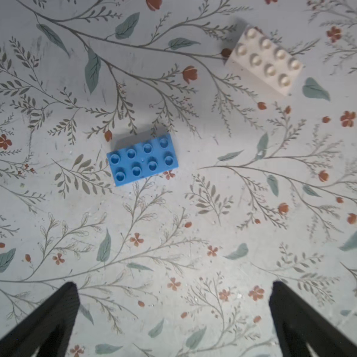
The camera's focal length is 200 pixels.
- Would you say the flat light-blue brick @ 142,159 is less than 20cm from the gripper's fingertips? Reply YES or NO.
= YES
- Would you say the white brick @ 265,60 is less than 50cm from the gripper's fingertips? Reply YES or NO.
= YES
